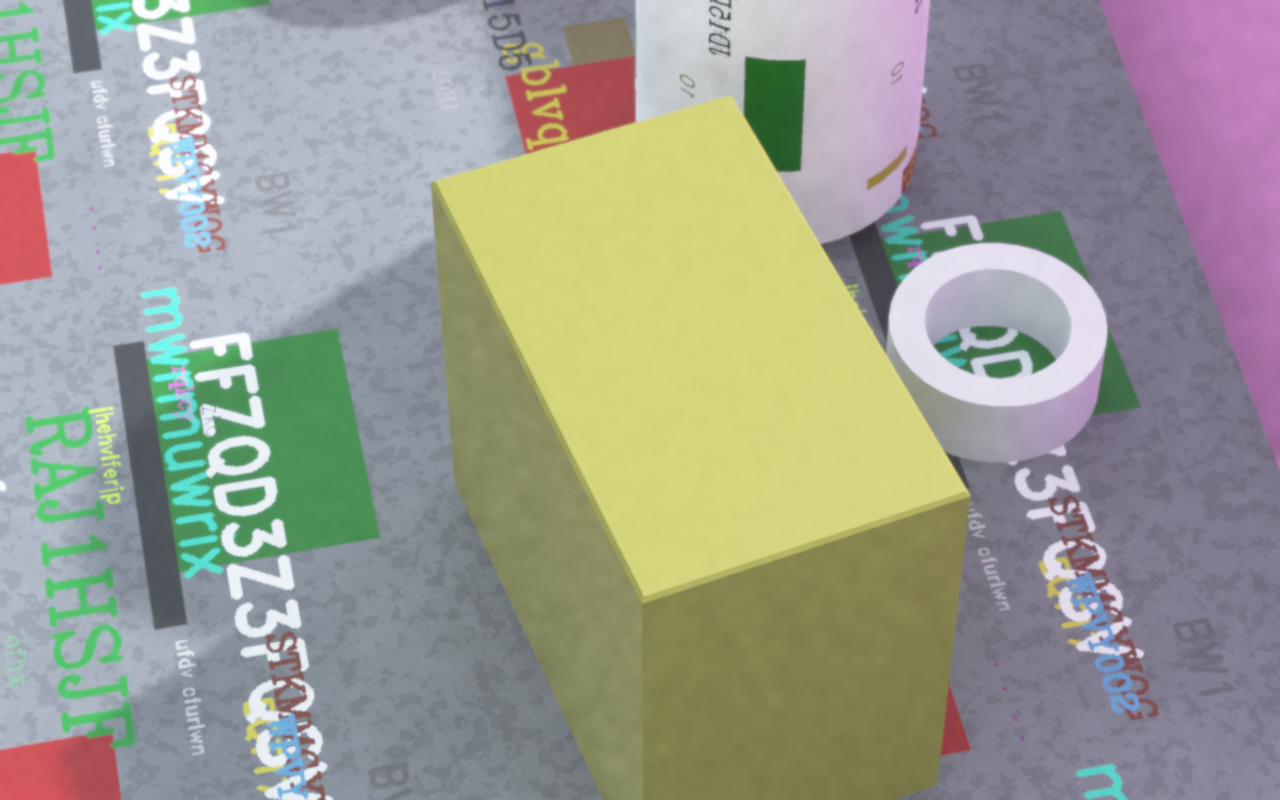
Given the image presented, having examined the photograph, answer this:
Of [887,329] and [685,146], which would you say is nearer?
[685,146]

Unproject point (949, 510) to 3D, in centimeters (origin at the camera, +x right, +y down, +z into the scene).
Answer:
(5.5, 2.0, 58.2)

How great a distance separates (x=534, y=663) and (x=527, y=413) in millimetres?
82

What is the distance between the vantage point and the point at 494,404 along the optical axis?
0.637 m

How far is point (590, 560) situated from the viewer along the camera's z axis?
0.595 meters

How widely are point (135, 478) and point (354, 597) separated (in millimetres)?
59

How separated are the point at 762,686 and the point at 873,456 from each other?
0.161 feet

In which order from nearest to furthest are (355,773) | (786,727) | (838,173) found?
(786,727), (355,773), (838,173)

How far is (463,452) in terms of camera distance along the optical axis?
683mm

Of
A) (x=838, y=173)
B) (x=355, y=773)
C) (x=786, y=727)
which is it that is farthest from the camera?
(x=838, y=173)

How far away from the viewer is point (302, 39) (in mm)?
793

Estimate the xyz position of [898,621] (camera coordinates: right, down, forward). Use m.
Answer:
(0.048, 0.041, 0.602)

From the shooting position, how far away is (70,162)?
0.767 meters

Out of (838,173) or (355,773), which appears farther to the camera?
(838,173)

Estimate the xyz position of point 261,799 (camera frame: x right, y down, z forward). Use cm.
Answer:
(-7.6, 8.0, 65.2)

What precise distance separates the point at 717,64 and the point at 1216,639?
0.161 m

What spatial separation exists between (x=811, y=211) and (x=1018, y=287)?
50mm

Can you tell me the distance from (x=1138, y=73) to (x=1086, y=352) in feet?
0.332

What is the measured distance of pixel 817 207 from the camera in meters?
0.731

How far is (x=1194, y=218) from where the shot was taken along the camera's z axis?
74.4cm

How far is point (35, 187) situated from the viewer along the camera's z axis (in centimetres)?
76.2

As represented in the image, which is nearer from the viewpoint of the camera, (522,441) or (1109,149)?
(522,441)

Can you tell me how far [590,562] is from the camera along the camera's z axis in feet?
1.955
